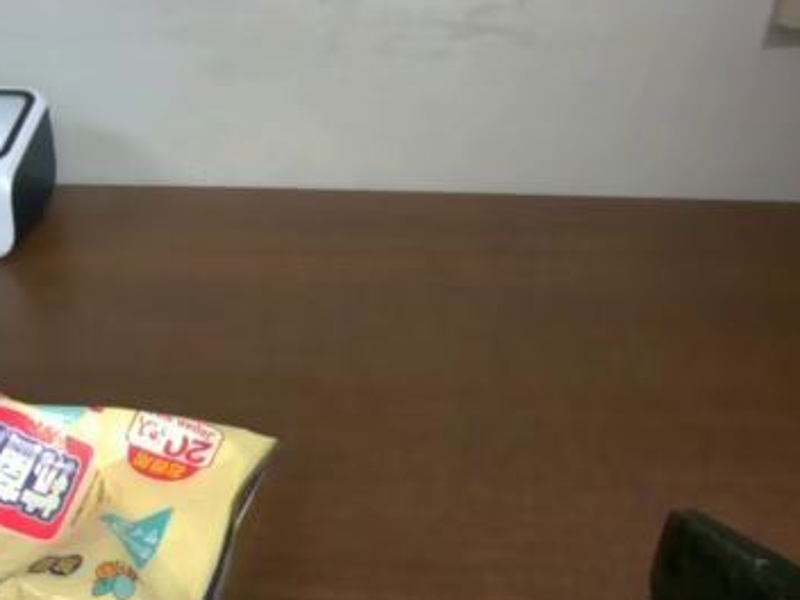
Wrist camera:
The sideways correction needed to align the end effector with the cream snack bag at pixel (82,501) is eight centimetres left.
